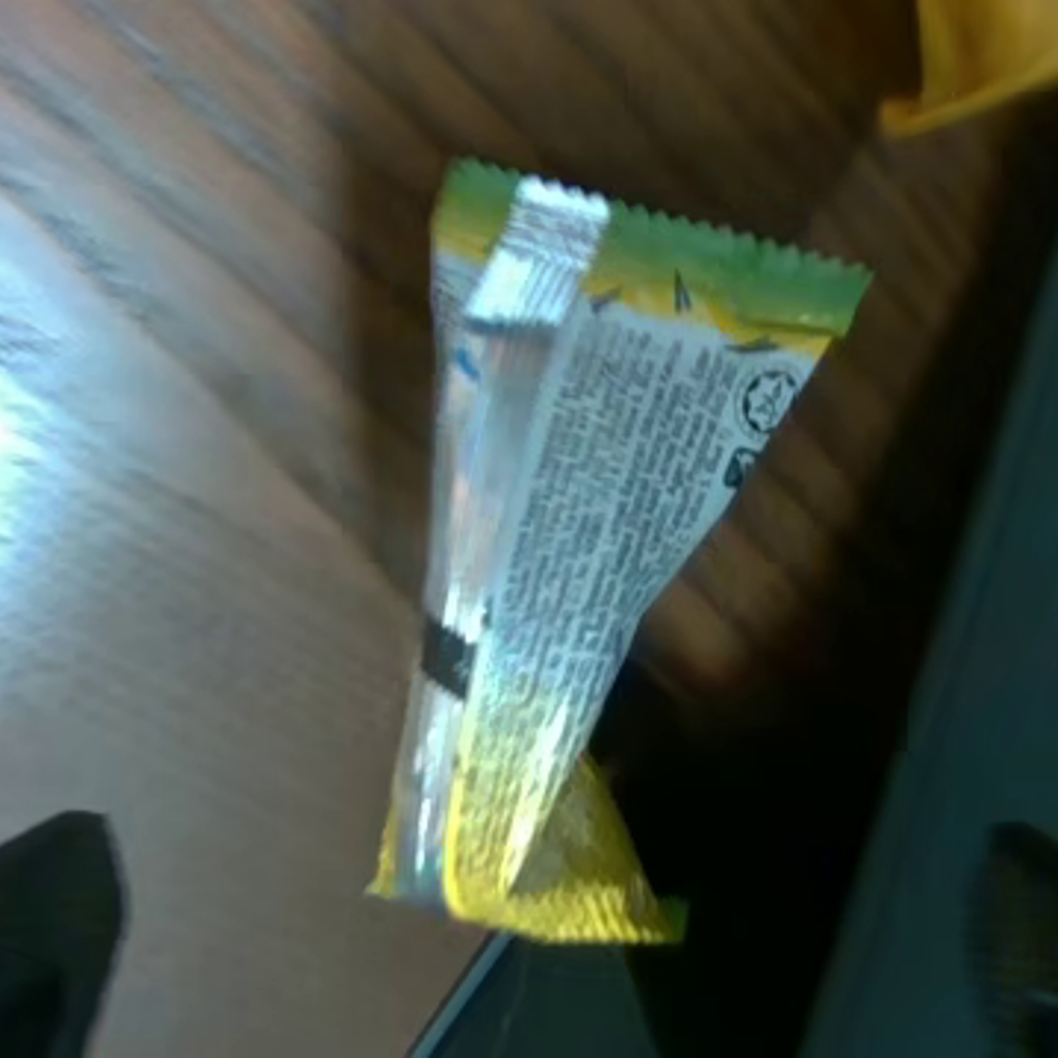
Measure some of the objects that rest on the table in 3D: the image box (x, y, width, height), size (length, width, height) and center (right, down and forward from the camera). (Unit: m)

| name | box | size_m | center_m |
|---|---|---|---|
| yellow snack wrapper | [374, 162, 495, 781] | [0.107, 0.051, 0.037] | [0.007, 0.008, 0.143] |

